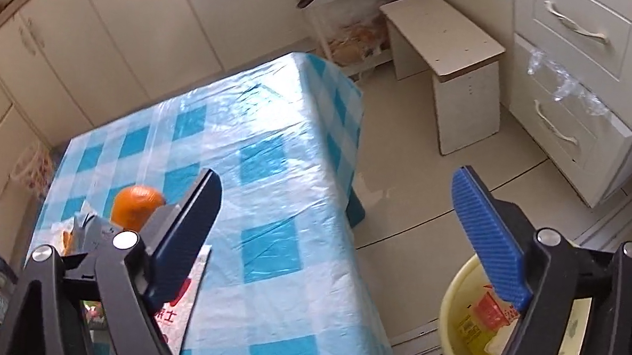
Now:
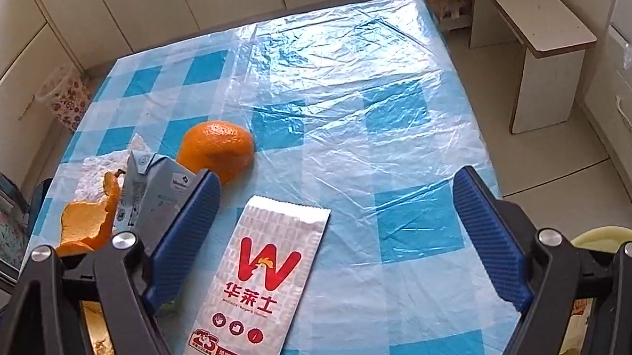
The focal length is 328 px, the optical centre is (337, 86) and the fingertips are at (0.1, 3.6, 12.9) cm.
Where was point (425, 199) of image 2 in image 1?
[276, 232]
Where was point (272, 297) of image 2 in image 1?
[173, 311]
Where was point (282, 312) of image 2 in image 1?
[180, 321]
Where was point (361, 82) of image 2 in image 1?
[240, 142]
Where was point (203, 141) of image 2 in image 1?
[126, 202]
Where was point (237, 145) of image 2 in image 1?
[148, 202]
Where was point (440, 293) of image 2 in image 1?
[283, 305]
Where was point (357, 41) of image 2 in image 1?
[242, 106]
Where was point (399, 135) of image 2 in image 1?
[262, 183]
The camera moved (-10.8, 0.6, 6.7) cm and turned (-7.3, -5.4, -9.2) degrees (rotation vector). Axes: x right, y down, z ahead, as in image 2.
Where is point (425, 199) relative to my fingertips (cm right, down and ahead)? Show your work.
Match in image 1: (276, 232)
Lens distortion: too large to triangulate
Estimated depth ≈ 21.8 cm
Right of the camera ≈ 6.3 cm
Down from the camera ≈ 8.1 cm
Offset = (right, down, depth) − fingertips = (6.3, 8.1, 21.8) − (0.1, 3.6, 12.9) = (6.2, 4.5, 8.9) cm
Is that point where the fingertips would close? no
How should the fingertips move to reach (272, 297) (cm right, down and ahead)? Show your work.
Match in image 1: (173, 311)
Lens distortion: too large to triangulate
Estimated depth ≈ 18.4 cm
Right of the camera ≈ -4.3 cm
Down from the camera ≈ 14.2 cm
Offset = (right, down, depth) − fingertips = (-4.3, 14.2, 18.4) − (0.1, 3.6, 12.9) = (-4.4, 10.6, 5.5) cm
Is that point where the fingertips would close? no
